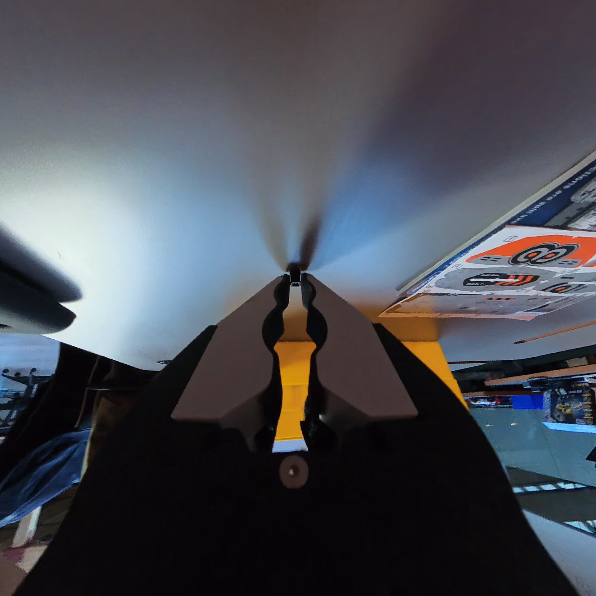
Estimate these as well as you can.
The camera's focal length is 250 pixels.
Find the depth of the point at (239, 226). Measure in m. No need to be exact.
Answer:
Roughly 0.11 m from the viewpoint.
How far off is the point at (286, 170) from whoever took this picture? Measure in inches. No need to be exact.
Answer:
Looks like 3 in.
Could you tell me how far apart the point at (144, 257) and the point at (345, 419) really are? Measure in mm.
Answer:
Approximately 127 mm.
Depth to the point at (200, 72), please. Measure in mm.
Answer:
That's 62 mm.
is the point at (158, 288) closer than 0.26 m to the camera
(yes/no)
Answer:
yes
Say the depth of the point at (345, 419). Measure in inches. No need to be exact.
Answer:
3 in, roughly.
